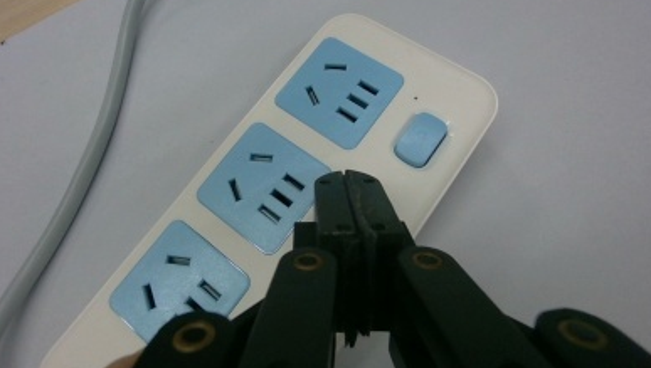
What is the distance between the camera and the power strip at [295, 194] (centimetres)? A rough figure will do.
~12 cm
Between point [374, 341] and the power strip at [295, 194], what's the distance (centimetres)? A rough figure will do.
~6 cm
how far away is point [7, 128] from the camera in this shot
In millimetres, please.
~170 mm
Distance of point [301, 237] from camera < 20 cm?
yes
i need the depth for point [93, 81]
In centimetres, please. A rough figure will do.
~17 cm
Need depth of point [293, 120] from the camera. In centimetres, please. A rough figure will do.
~13 cm
